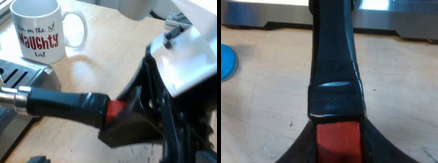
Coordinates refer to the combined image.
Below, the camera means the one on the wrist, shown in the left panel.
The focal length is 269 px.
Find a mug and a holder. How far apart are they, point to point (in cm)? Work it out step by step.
Mug: pixel (40, 31), depth ≈ 44.0 cm
Holder: pixel (60, 104), depth ≈ 23.1 cm
Difference in the image plane ≈ 14.7 cm
Depth difference = 44.0 - 23.1 = 20.9 cm
Distance = √(difference in the image plane² + depth difference²) = √(14.7² + 20.9²) = 25.6 cm
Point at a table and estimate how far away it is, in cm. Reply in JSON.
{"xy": [104, 58], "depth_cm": 51.4}
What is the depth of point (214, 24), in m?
0.15
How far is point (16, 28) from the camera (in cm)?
45.1
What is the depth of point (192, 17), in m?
0.15
